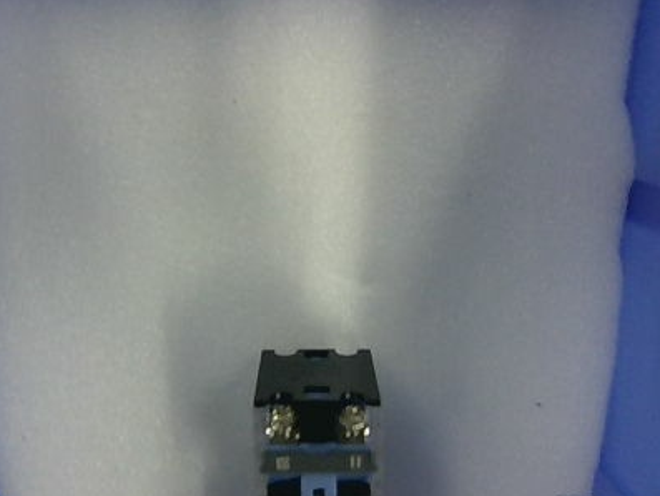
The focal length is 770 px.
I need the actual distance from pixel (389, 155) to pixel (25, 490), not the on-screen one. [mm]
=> Close to 133 millimetres.
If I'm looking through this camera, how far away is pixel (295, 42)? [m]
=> Depth: 0.187 metres.
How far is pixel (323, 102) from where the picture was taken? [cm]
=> That's 19.1 centimetres.
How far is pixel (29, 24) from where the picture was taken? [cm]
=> Maybe 17.9 centimetres.
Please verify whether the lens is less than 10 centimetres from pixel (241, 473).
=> no
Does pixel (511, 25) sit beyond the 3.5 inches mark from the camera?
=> yes
